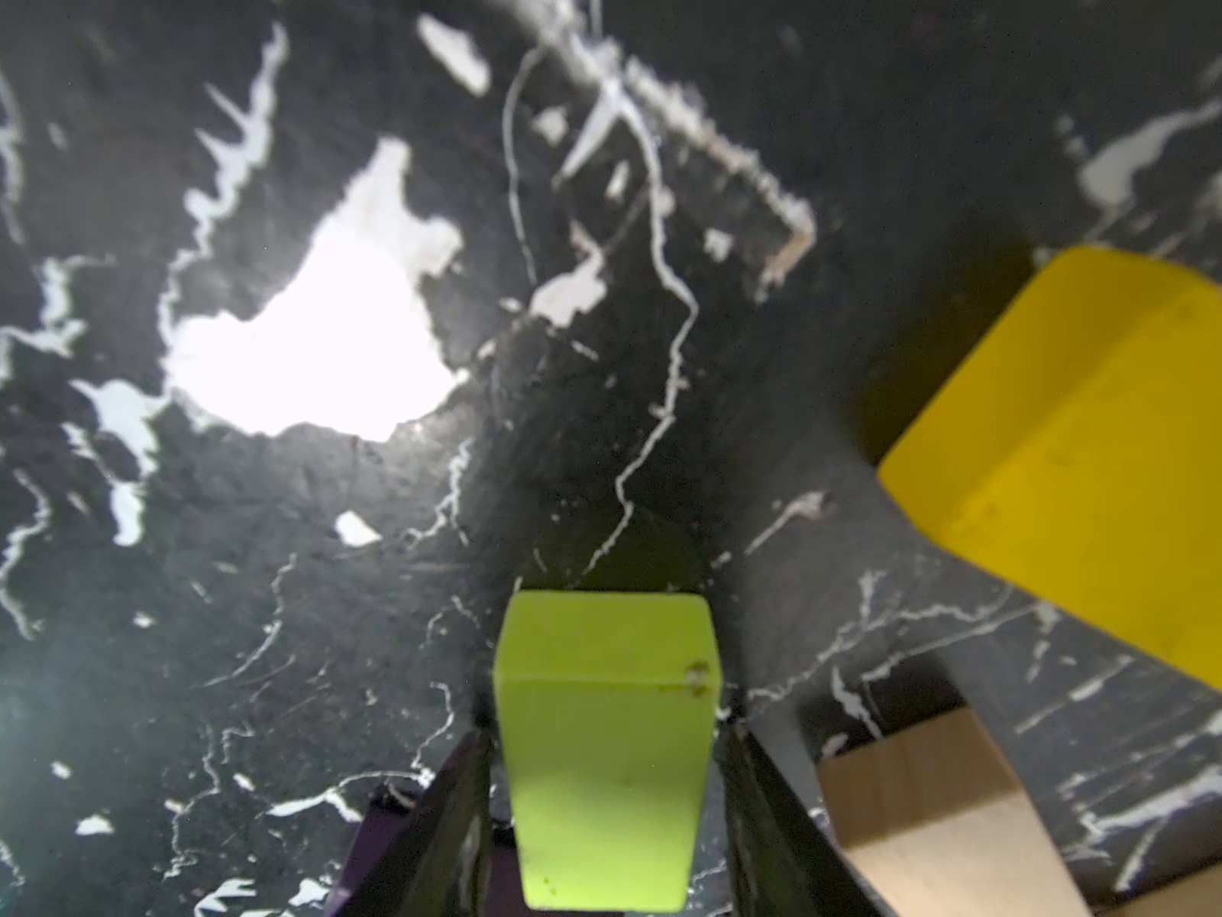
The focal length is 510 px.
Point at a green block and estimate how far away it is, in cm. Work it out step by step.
Pixel: (602, 682)
Edges: (501, 749), (711, 754)
Apparent size = √((711 − 501)² + (754 − 749)²) = 210 px
Actual size ≈ 3.0 cm
Depth = focal length × actual size ÷ apparent size = 510 × 3.0 ÷ 210 = 7.3 cm
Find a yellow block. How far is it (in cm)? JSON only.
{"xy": [1165, 492], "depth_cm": 5.2}
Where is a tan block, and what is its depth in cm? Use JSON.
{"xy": [926, 801], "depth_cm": 8.2}
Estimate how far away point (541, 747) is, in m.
0.073
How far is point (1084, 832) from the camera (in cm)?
10.7
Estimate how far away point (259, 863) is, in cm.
11.9
